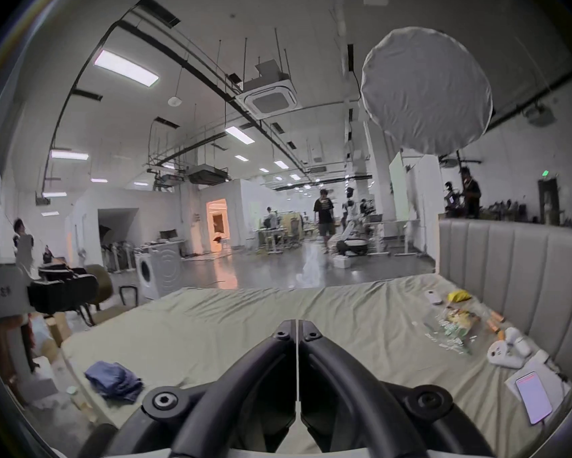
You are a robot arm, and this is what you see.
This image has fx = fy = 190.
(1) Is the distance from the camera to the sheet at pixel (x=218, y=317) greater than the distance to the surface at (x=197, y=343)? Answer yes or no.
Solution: Yes.
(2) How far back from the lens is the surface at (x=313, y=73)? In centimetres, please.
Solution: 348.4 cm.
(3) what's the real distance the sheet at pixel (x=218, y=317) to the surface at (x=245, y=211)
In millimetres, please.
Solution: 5772 mm.
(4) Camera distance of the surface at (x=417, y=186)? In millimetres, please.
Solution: 2941 mm.
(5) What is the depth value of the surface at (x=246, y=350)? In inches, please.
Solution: 22.0 in.
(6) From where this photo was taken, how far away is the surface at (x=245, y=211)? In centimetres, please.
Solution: 640.7 cm.
